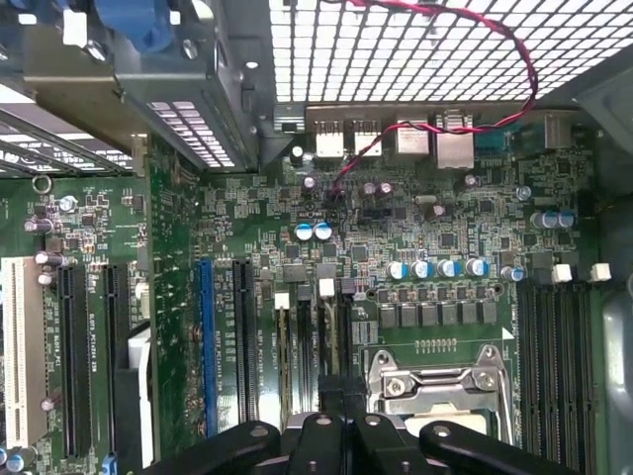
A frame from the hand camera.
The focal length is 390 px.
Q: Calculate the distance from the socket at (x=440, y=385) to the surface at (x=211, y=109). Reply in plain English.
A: The distance separating the socket at (x=440, y=385) and the surface at (x=211, y=109) is roughly 16.6 cm.
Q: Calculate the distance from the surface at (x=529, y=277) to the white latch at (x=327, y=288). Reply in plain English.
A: The distance separating the surface at (x=529, y=277) and the white latch at (x=327, y=288) is roughly 10.7 cm.
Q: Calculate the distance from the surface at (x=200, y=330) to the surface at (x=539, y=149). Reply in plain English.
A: The distance separating the surface at (x=200, y=330) and the surface at (x=539, y=149) is roughly 18.0 cm.
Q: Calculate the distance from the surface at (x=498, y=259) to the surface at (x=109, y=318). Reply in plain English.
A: The distance separating the surface at (x=498, y=259) and the surface at (x=109, y=318) is roughly 19.5 cm.
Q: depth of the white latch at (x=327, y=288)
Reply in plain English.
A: Relative to the camera, the white latch at (x=327, y=288) sits at a depth of 17.9 cm.
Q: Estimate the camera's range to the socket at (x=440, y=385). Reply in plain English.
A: Looking through the camera, the socket at (x=440, y=385) is about 19.5 cm away.
